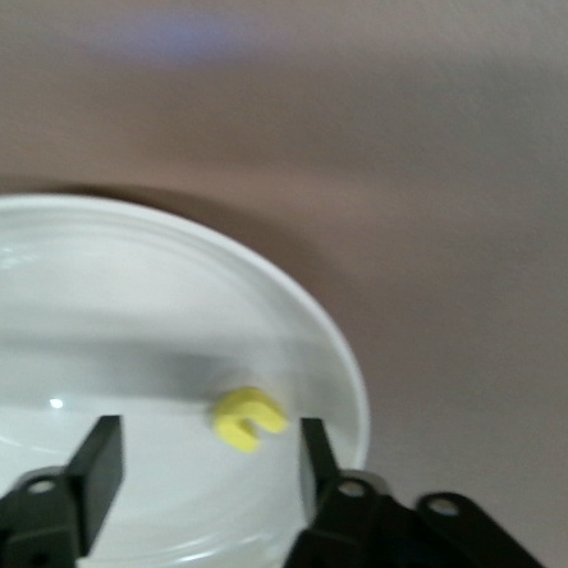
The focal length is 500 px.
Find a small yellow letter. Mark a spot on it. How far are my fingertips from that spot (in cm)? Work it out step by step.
Where the fingertips would meet: at (213, 443), depth: about 16.4 cm
Small yellow letter: at (250, 418), depth: about 19.7 cm
Forward = object depth - fingertip depth = 19.7 - 16.4 = 3.3 cm
Right of the fingertips: about 1.2 cm
Down from the fingertips: about 0.2 cm
Total distance = sqrt(forward^2 + right^2 + down^2) = sqrt(3.3^2 + 1.2^2 + 0.2^2) = 3.5 cm
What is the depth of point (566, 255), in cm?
18.0
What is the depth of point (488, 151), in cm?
15.9
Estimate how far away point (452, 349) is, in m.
0.195
